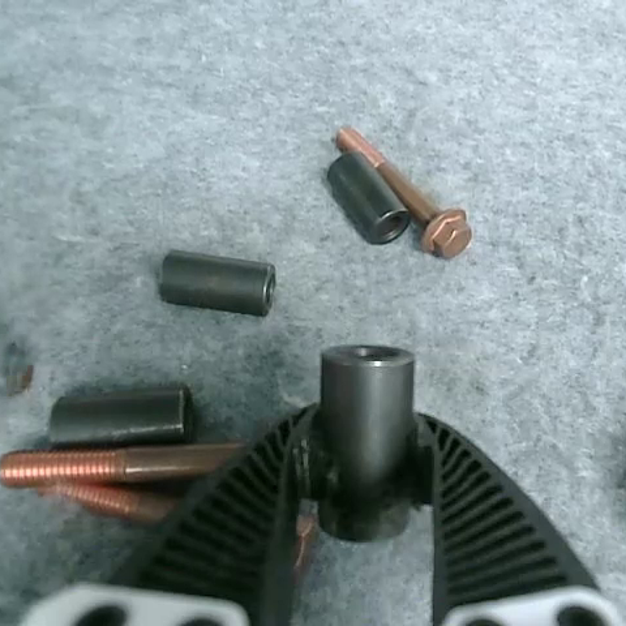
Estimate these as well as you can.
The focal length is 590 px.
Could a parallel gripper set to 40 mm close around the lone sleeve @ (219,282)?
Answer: Yes
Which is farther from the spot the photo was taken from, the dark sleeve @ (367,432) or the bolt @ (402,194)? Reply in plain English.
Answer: Between the dark sleeve @ (367,432) and the bolt @ (402,194), the object deeper in the scene is the bolt.
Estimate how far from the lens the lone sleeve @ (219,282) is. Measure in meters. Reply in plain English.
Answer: The lone sleeve @ (219,282) lies at roughly 0.183 m from the camera.
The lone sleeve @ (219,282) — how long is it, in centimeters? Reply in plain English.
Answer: The overall length of the lone sleeve @ (219,282) works out to 3.5 cm.
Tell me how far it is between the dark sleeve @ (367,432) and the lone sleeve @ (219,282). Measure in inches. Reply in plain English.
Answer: A straight line from the dark sleeve @ (367,432) to the lone sleeve @ (219,282) would be 3.6 in long.
